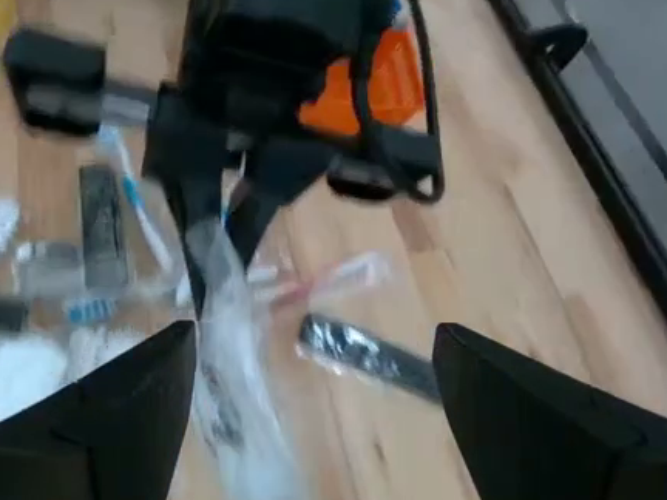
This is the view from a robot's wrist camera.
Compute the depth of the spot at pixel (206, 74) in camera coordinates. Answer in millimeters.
196 millimeters.
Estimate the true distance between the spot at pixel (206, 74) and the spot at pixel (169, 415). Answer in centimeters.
15.1 centimeters.
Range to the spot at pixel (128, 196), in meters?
0.390 meters.
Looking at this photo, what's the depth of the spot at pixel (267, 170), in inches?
8.0 inches.
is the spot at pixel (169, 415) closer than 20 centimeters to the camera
Yes.
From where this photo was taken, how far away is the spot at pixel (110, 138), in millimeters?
402 millimeters.
